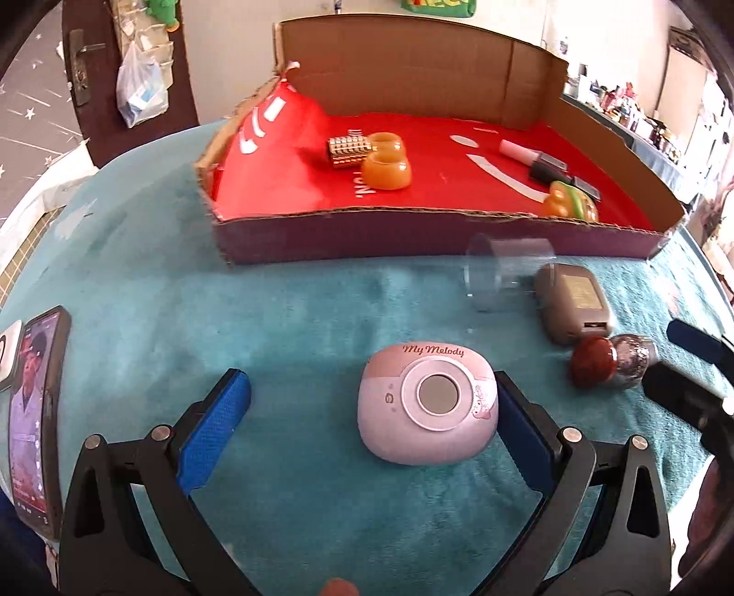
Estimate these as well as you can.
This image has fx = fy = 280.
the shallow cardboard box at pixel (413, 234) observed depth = 132 millimetres
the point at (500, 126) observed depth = 312 millimetres
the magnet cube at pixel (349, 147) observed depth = 193 millimetres
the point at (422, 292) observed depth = 140 millimetres
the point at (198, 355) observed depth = 114 millimetres
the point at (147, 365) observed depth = 108 millimetres
